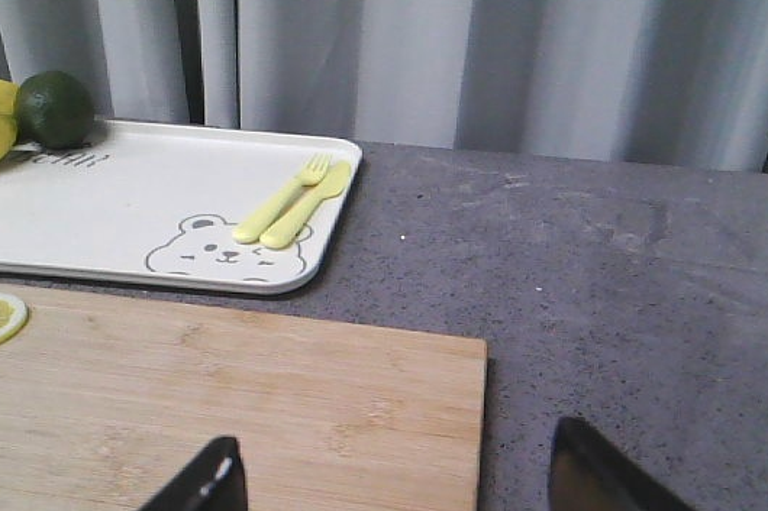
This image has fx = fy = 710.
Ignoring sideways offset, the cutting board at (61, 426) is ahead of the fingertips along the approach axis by 20.9 centimetres.
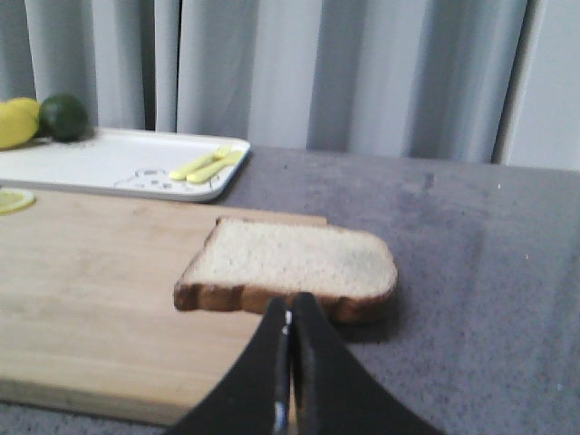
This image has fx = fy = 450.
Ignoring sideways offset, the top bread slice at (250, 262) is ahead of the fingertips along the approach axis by 17.1 centimetres.
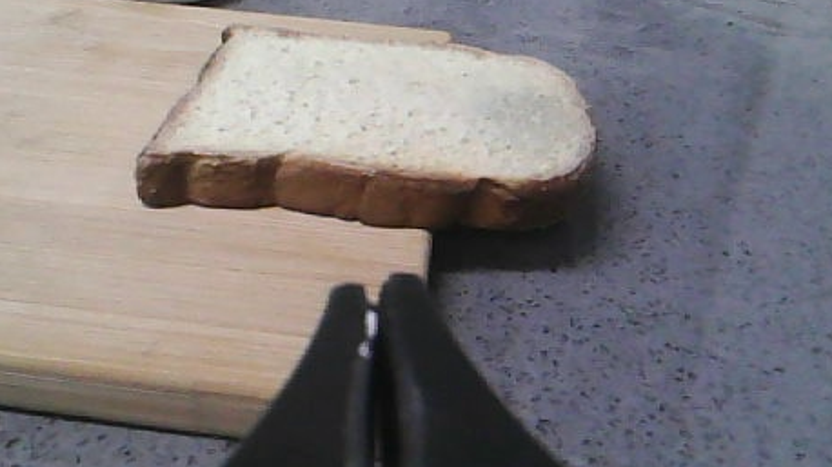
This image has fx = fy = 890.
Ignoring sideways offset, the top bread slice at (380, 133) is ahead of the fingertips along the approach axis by 16.5 centimetres.
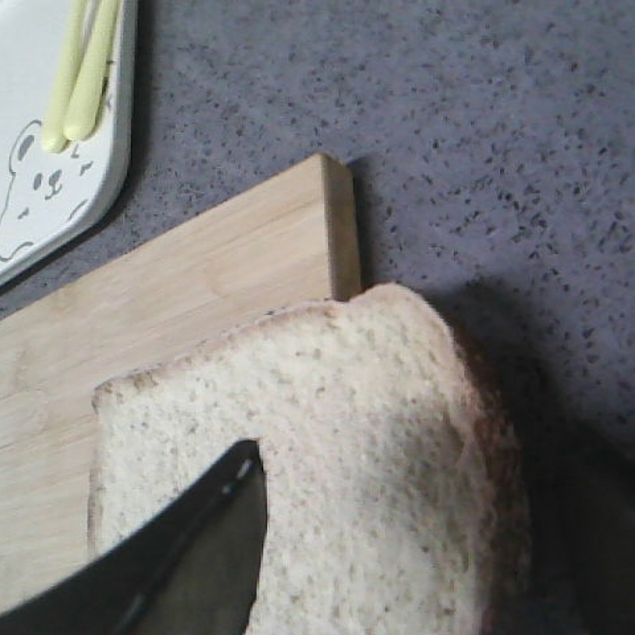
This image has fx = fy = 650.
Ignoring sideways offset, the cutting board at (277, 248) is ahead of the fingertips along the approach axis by 11.2 centimetres.
